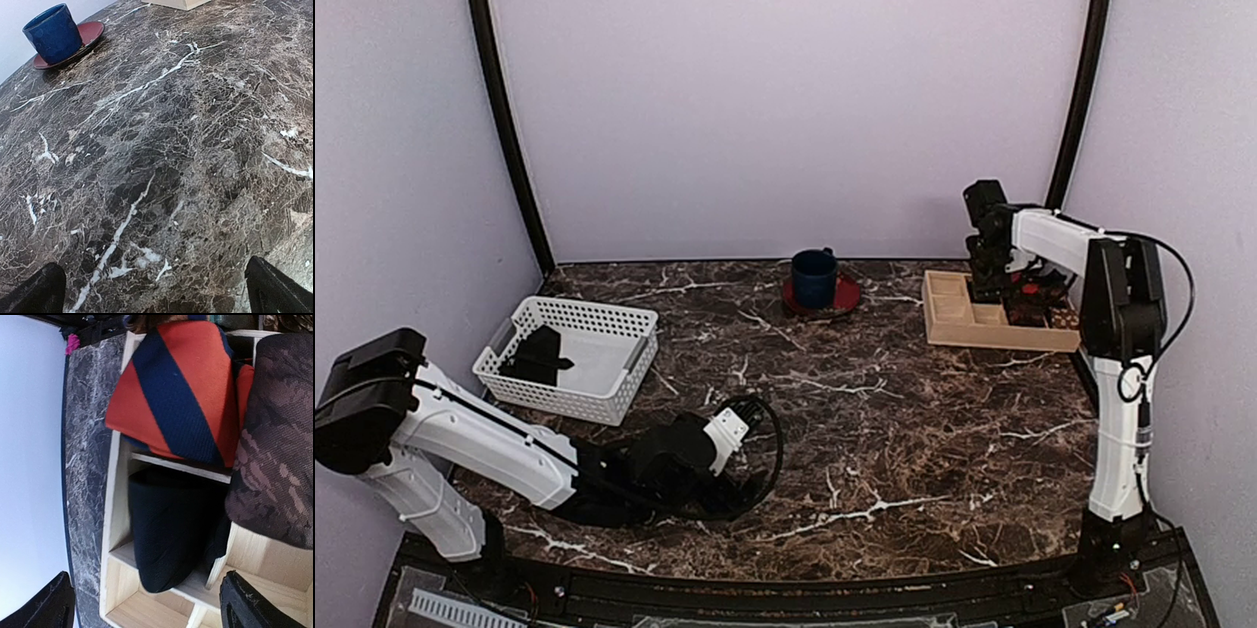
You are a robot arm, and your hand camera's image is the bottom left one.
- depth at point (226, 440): 3.7 inches.
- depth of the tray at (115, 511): 5.9 inches.
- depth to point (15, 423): 8.8 inches.
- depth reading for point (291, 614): 4.1 inches.
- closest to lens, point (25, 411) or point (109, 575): Point (109, 575).
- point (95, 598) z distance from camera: 10.3 inches.
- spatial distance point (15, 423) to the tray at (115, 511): 6.9 inches.
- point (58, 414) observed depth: 10.7 inches.
